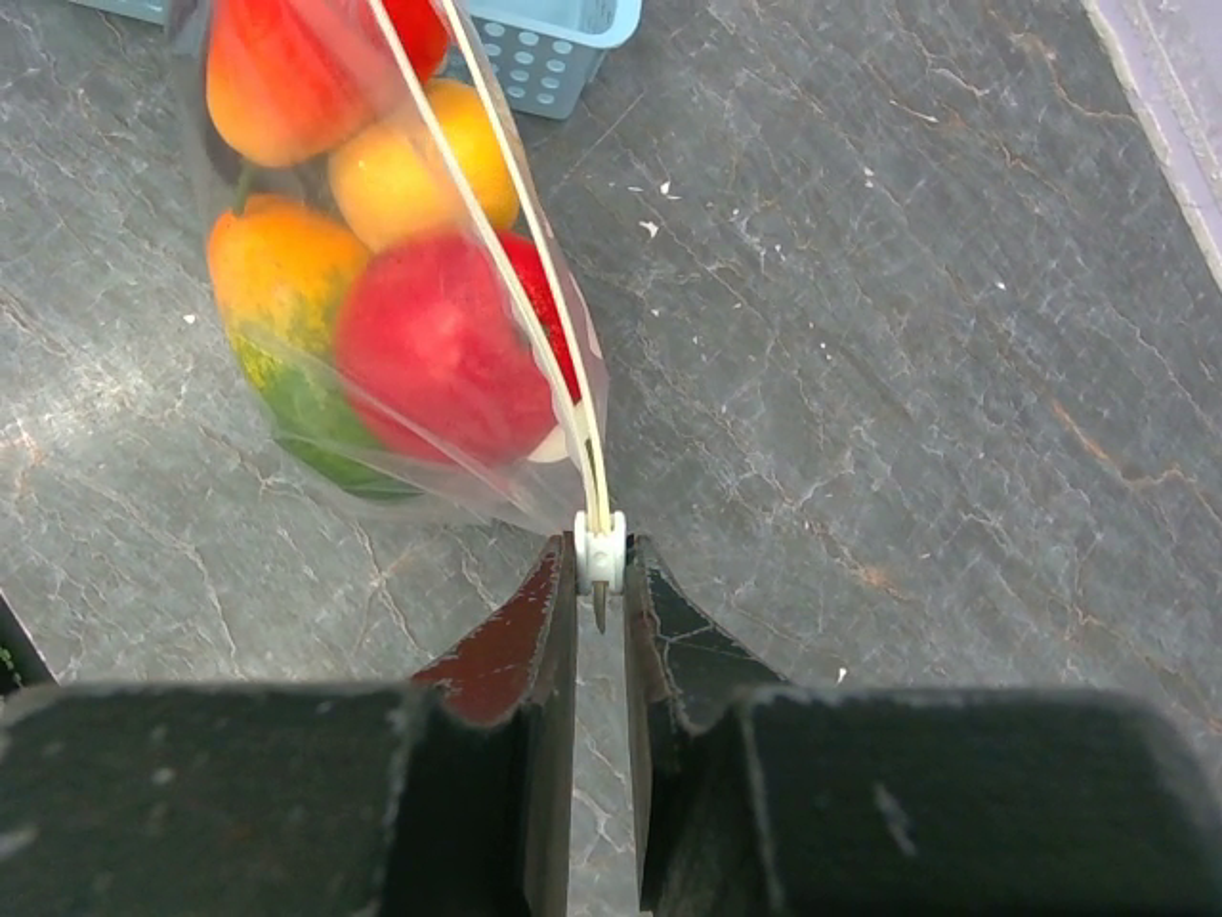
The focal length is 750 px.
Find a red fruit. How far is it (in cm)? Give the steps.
Location: (430, 348)
Endpoints: (386, 252), (480, 463)
Span in pixels = sqrt((480 - 386)^2 + (463 - 252)^2) = 231 px
Physical span: about 6.5 cm
Distance = focal length * physical span / span in pixels = 750 * 6.5 / 231 = 21.1 cm
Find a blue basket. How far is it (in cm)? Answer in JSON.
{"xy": [545, 46], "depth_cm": 32.0}
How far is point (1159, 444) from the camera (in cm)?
48.2
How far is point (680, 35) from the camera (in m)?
0.414
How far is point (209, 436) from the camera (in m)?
0.343
